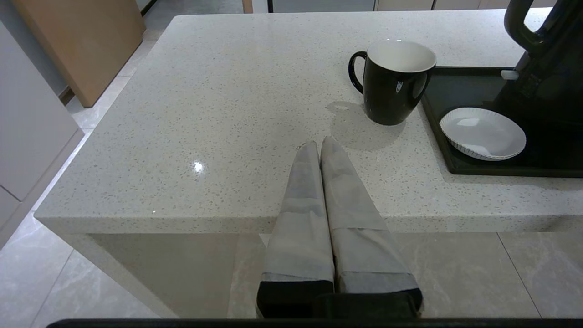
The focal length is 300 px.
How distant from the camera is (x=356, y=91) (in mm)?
509

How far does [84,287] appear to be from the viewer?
1169mm

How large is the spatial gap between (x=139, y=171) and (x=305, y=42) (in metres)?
0.435

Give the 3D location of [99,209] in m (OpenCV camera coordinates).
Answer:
(-0.234, 0.050, 0.359)

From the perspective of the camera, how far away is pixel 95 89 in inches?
76.47

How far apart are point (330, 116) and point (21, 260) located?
151.0 cm

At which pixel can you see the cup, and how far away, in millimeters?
(396, 82), 375 millimeters

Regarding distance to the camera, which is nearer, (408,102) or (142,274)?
(408,102)

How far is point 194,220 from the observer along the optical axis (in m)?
0.350

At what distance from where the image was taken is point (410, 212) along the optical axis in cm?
33.8

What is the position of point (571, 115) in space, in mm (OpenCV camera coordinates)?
(387, -74, 402)

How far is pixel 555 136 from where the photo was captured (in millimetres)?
415

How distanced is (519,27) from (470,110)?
0.119 m

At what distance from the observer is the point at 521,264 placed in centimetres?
108.8

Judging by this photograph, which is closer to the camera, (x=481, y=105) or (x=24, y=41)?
(x=481, y=105)

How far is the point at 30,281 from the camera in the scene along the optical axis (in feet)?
3.903

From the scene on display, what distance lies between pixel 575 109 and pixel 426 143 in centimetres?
20.0
